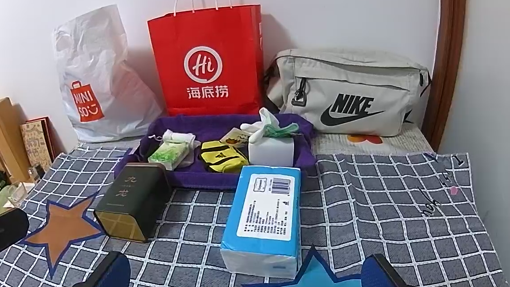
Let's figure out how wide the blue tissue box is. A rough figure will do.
9 cm
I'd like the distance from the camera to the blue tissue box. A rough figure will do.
32 cm
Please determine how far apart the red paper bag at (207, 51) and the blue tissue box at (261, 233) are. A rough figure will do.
40 cm
